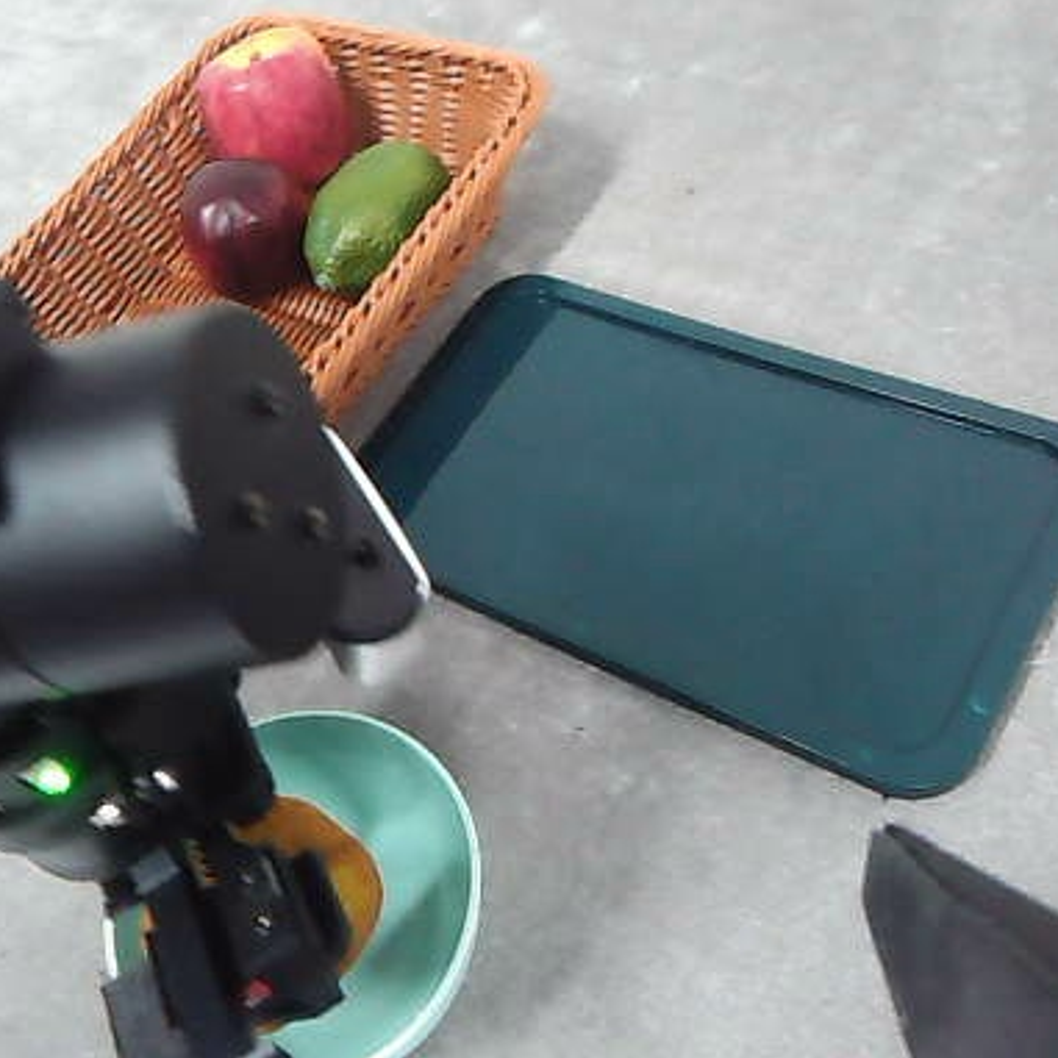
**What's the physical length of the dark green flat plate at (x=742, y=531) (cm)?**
Around 26.9 cm, longest side.

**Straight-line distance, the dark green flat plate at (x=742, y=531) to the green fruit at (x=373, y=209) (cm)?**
The distance is about 21.1 cm.

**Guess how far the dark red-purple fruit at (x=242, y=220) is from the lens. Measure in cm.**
It's 55.4 cm away.

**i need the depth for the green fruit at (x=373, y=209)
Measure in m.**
Estimated at 0.541 m.

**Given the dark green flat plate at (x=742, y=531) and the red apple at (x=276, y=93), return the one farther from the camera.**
the red apple

